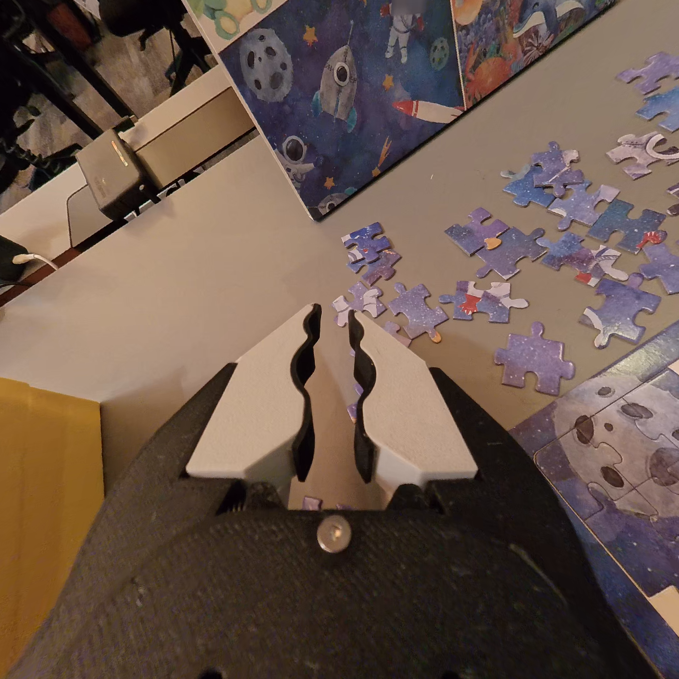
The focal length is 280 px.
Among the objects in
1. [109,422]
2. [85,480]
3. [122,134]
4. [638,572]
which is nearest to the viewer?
[638,572]

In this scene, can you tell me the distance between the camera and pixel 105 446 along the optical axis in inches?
8.63

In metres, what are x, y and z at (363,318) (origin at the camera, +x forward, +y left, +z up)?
(0.124, -0.011, 0.009)

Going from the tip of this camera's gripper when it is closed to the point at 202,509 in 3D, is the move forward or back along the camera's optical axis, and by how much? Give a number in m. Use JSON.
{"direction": "back", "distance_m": 0.096}

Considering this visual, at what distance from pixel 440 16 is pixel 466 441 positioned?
0.881 ft

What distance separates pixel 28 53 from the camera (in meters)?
2.23

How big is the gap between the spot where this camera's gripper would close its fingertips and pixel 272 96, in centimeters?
14.6

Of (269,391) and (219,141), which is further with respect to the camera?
(219,141)

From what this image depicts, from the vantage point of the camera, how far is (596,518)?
13.1 centimetres

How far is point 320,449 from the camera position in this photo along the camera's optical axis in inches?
6.93

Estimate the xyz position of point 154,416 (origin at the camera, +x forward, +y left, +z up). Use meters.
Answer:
(0.217, 0.141, -0.059)

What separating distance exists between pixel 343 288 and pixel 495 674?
19.2 cm

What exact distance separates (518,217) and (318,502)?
0.22 meters

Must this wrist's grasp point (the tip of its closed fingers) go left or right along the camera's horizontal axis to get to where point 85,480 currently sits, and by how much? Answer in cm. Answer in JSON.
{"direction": "left", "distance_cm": 17.4}

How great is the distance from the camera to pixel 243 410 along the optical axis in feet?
0.26

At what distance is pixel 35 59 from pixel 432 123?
3.77 metres

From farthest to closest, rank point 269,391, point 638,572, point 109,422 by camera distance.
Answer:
point 109,422
point 638,572
point 269,391

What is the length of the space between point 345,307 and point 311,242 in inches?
2.73

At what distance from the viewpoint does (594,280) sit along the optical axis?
6.50 inches

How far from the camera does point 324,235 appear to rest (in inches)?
9.10

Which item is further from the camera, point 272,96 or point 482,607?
point 272,96

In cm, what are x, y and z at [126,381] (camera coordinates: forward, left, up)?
(23.6, 17.6, -3.4)

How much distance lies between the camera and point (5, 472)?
0.15 metres

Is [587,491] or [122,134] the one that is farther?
[122,134]

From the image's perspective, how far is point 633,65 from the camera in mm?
205

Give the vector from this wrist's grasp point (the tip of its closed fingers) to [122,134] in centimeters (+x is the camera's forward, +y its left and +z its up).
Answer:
(22.5, 28.7, 25.7)

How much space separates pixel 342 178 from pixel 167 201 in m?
0.20
